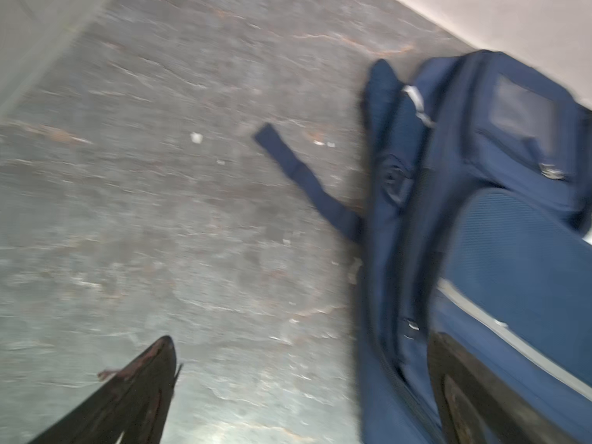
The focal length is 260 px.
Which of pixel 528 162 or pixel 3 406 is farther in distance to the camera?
pixel 528 162

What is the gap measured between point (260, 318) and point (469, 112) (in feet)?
0.945

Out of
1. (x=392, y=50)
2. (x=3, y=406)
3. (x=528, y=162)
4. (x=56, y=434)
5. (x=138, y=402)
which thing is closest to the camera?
(x=56, y=434)

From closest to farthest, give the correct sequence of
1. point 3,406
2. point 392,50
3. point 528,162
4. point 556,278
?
point 3,406 → point 556,278 → point 528,162 → point 392,50

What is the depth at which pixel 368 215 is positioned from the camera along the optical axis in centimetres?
25.2

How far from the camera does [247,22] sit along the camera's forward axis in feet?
1.042

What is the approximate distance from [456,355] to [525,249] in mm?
224

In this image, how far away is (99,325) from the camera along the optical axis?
21.7cm

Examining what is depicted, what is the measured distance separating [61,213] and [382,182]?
288 millimetres

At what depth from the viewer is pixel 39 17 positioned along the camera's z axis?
0.889 ft

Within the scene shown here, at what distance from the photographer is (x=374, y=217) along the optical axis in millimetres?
246

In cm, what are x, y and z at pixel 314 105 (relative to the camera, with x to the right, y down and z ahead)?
(2.4, -13.2, 30.7)

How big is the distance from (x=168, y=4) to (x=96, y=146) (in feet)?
0.614

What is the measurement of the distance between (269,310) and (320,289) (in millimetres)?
53

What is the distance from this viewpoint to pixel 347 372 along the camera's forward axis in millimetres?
245

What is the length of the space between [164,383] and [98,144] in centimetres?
24.5

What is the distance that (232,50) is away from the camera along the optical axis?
30.4cm

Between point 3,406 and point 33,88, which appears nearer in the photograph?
point 3,406

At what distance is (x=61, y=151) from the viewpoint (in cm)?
24.2

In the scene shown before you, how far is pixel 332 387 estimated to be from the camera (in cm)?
24.0

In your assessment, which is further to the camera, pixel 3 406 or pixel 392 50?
pixel 392 50

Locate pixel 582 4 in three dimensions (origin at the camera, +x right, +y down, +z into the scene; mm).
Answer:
(399, -282, 333)

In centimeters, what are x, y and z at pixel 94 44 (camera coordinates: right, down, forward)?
(-21.2, -17.6, 27.3)
